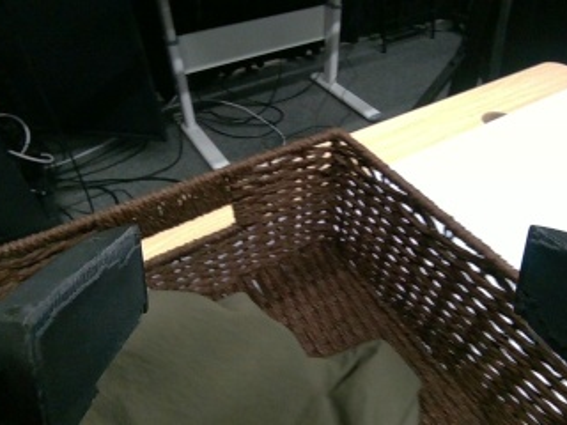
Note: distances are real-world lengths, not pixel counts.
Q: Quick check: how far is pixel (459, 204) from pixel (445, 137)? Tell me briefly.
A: Straight line: 0.15 m.
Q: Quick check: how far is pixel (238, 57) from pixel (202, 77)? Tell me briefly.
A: Straight line: 0.40 m.
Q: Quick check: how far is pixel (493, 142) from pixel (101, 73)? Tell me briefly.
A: Straight line: 1.27 m.
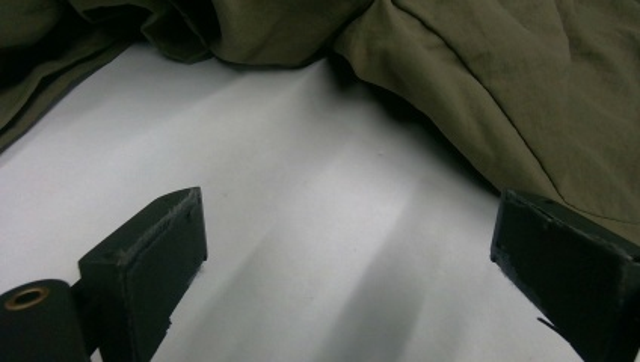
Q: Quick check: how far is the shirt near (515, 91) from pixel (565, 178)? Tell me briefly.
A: Straight line: 0.05 m.
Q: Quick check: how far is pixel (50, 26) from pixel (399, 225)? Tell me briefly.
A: Straight line: 0.18 m.
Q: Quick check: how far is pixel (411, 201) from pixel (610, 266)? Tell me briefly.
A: Straight line: 0.09 m.
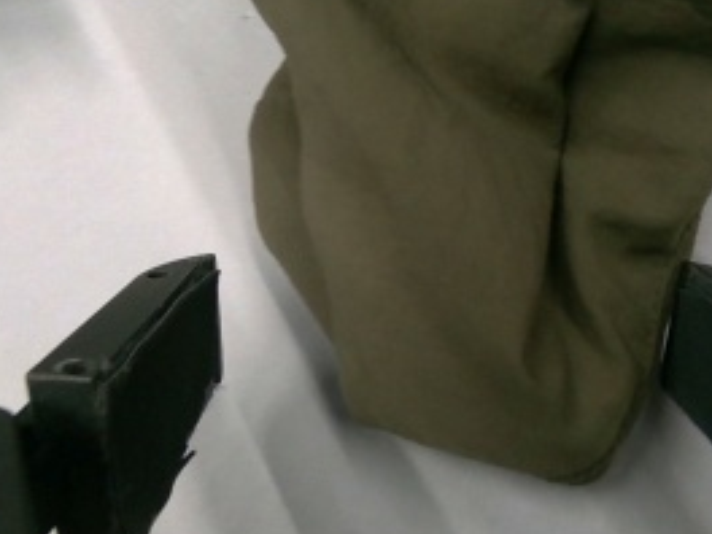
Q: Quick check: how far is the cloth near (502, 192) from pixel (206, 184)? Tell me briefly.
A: Straight line: 0.08 m.
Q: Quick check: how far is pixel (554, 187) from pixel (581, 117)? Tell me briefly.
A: Straight line: 0.01 m.
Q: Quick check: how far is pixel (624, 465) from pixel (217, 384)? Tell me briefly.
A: Straight line: 0.07 m.
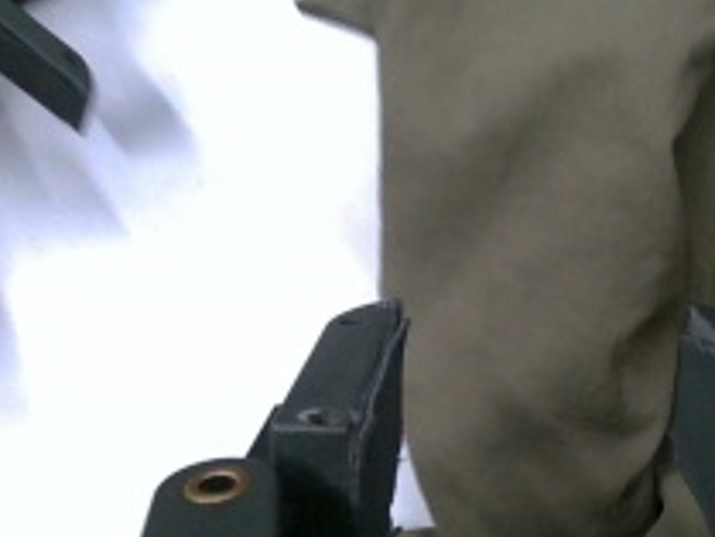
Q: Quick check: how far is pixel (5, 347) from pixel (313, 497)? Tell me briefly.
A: Straight line: 0.18 m.
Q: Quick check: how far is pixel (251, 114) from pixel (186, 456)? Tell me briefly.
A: Straight line: 0.12 m.
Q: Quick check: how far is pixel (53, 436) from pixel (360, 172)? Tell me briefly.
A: Straight line: 0.11 m.
